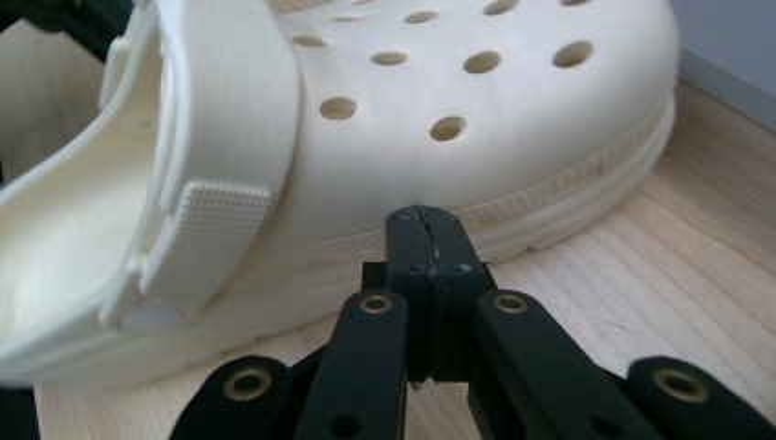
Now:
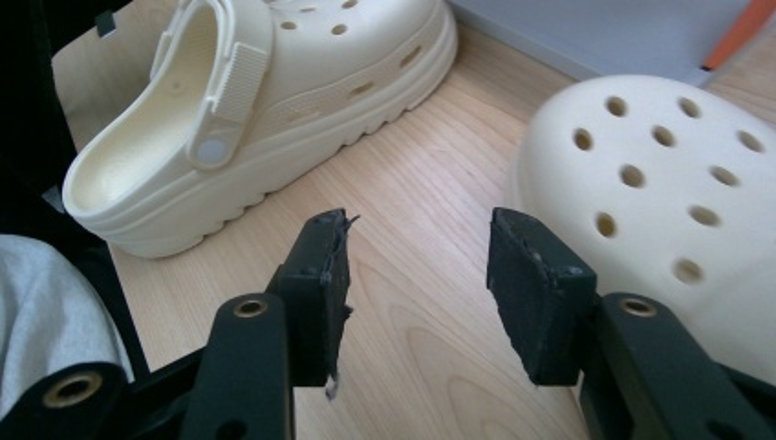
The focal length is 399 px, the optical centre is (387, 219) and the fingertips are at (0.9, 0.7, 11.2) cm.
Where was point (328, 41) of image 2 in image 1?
[420, 154]
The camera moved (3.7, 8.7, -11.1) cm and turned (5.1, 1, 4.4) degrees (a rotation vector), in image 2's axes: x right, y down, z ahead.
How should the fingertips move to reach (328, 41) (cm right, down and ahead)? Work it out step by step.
In image 1: (420, 154)
Lens distortion: small
Without the rotation = (420, 154) rotated by (-5.1, -1, -4.4) degrees = (409, 188)
Disparity in y = 188 − 41 = 147 px
Pixels from centre = 188 − 219 = -31 px
Depth = (focal length × move down − pixels from centre × move ahead) / disparity = (399 × 8.7 − (-31) × (-11.1)) / 147 = (3471.3 − 344.1) / 147 = 3127.2 / 147 = 21.3 cm
Right of the camera = (x − centre x) × depth / focal length = (328 − 387) × 21.3 / 399 = -3.1 cm
Down from the camera = (y − centre y) × depth / focal length = (41 − 219) × 21.3 / 399 = -9.5 cm
From the fingertips = (right, down, depth) − fingertips = (-3.1, -9.5, 21.3) − (0.9, 0.7, 11.2) = (-4.0, -10.2, 10.1) cm
Between the fingers? no
